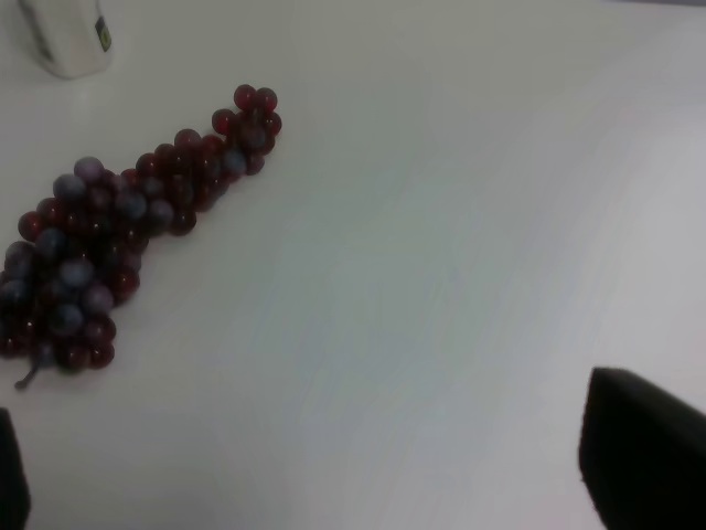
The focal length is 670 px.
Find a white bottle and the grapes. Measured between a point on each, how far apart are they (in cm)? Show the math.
White bottle: pixel (66, 33), depth ≈ 51.0 cm
Grapes: pixel (122, 232), depth ≈ 40.7 cm
Gap across the image ≈ 17.3 cm
Depth gap = 51.0 - 40.7 = 10.3 cm
Distance = √(gap across the image² + depth gap²) = √(17.3² + 10.3²) = 20.1 cm
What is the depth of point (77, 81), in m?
0.543
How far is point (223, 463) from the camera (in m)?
0.364
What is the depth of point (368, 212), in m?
0.466
